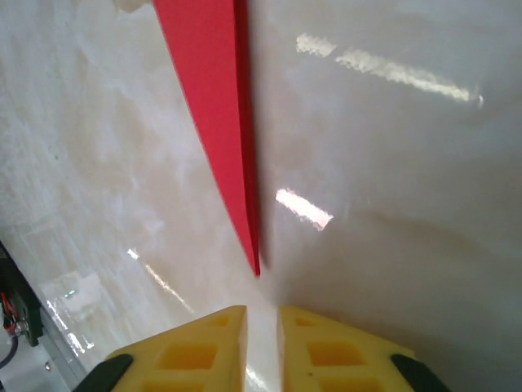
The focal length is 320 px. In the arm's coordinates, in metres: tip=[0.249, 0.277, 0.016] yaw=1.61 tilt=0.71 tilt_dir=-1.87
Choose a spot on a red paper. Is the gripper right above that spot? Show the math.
Red paper: pixel (205, 33)
Going straight down, the gripper lands at: (274, 312)
Error right in the picture ~ -0.017 m
Error up in the picture ~ 0.080 m
Picture right, in the arm's axes = (cos(yaw), sin(yaw)) = (cos(1.61), sin(1.61)) = (-0.039, 0.999)
Picture up, in the arm's axes = (-sin(yaw), cos(yaw)) = (-0.999, -0.039)
Move = error right * picture right + error up * picture up = -0.017 * (-0.039, 0.999) + 0.080 * (-0.999, -0.039) = (-0.079, -0.020) m
Target = tip + move = (0.249, 0.277) + (-0.079, -0.020) = (0.170, 0.257) m
Distance to move = sqrt((-0.079)**2 + (-0.020)**2) = 0.081 m
Lined up (within 0.02 m)? 0.081 >= 0.02, so no
